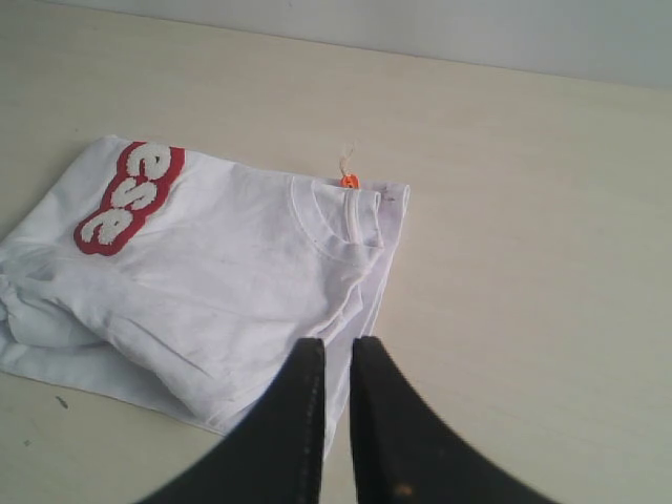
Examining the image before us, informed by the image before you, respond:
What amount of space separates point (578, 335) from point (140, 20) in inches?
25.91

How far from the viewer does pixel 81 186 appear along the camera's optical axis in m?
0.491

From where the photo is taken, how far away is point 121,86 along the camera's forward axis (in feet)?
2.015

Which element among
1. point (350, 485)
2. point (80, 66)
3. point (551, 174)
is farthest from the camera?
point (80, 66)

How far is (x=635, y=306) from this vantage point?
38.4 centimetres

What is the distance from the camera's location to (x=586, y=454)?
0.324 m

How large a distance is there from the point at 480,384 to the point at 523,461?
5.2 cm

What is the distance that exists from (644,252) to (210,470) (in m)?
0.433

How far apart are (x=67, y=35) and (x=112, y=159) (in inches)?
12.37

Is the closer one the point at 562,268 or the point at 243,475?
the point at 243,475

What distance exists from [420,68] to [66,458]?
497 millimetres

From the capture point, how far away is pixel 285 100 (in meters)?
0.573

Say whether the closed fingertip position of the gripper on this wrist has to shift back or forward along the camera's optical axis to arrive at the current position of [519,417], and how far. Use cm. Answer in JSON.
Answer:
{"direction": "forward", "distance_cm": 22.1}

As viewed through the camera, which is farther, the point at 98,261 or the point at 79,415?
the point at 98,261

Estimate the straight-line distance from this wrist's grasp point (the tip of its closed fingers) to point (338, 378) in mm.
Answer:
256

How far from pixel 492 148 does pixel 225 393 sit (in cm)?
33.4

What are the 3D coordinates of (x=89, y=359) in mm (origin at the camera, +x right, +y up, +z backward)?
(-185, -96, -395)

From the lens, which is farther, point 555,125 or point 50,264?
point 555,125

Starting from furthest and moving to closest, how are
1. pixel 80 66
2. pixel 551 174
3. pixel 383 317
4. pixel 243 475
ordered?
pixel 80 66
pixel 551 174
pixel 383 317
pixel 243 475

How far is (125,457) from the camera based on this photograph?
0.348 m

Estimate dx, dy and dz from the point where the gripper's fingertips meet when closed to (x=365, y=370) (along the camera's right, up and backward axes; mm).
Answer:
(5, 8, 22)

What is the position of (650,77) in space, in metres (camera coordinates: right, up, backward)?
(0.315, 0.154, -0.519)

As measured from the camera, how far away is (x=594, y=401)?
13.53 inches

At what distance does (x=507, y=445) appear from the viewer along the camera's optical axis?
33.0 cm

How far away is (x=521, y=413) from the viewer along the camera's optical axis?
1.123 feet

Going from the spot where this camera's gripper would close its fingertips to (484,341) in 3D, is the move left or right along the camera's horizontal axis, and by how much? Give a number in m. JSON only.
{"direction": "right", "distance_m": 0.107}

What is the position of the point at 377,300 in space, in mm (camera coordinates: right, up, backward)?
(34, -53, -403)
